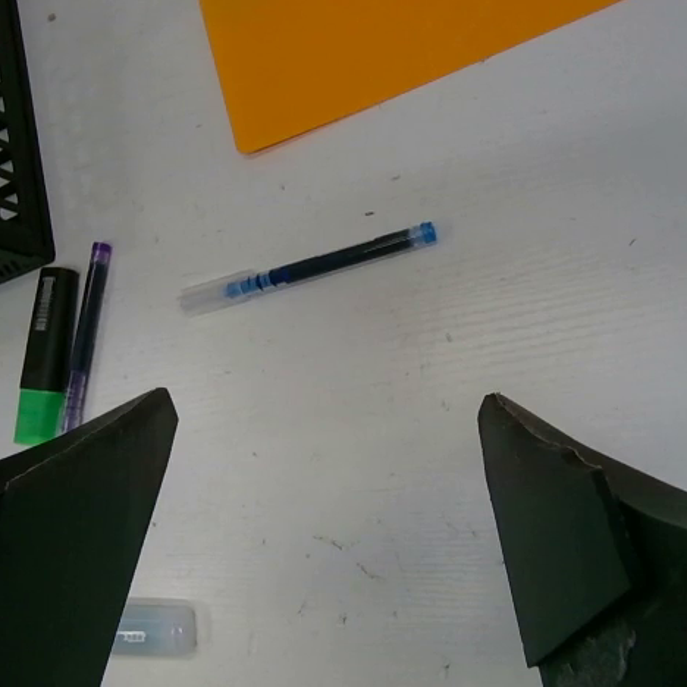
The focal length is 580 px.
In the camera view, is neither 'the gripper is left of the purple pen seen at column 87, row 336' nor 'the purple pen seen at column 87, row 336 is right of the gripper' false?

No

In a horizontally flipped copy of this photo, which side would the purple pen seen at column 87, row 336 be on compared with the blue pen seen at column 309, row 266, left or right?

Right

